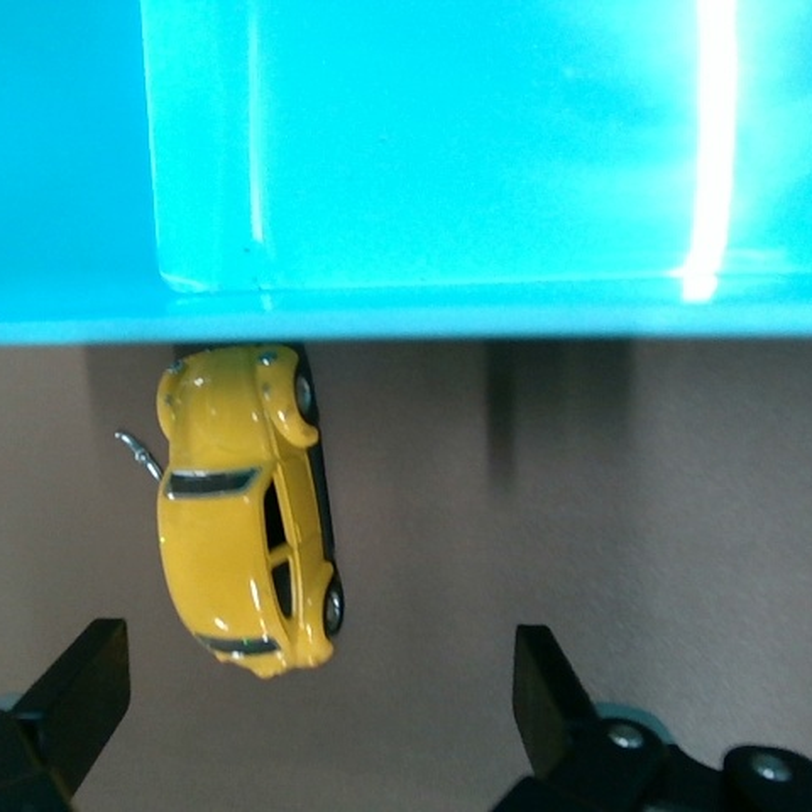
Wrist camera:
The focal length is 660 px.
Q1. Operator question: how far should I jog the arm left/right and up/down to center on the car?
A1. Left by 2.3 cm, then up by 2.3 cm

Q2. How far ahead of your fingertips is the car, counting only the way the gripper faces?
A2. 2.4 cm

